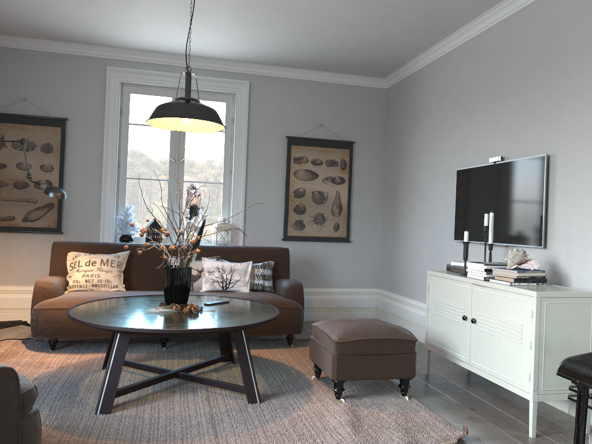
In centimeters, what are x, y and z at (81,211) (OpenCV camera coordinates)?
(-213, -7, 509)

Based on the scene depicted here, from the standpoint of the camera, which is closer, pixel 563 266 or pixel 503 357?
pixel 503 357

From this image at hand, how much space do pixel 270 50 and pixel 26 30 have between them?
2.25m

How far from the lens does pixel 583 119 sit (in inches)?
121

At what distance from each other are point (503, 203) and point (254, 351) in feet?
7.35

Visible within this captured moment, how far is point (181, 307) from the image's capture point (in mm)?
3200

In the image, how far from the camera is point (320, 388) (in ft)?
10.7

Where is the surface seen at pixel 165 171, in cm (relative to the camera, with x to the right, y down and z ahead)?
(-136, -49, 534)

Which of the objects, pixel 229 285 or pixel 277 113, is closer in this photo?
pixel 229 285

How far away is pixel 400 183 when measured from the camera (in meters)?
5.45

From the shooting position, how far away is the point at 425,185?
16.1 ft

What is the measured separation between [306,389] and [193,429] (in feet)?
2.93

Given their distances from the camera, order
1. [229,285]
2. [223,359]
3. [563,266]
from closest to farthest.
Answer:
1. [563,266]
2. [223,359]
3. [229,285]

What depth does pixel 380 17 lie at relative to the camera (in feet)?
13.5

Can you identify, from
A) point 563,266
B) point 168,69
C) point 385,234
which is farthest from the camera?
point 385,234

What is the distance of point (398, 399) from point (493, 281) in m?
0.92

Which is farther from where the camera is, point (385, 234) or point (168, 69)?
point (385, 234)

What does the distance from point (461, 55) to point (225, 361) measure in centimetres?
319

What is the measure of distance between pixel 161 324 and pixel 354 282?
3.33 meters

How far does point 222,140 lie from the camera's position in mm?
5479

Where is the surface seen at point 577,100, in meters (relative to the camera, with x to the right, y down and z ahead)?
(1.71, -0.72, 3.12)

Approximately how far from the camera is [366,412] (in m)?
2.88

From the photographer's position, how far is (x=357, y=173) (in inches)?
228
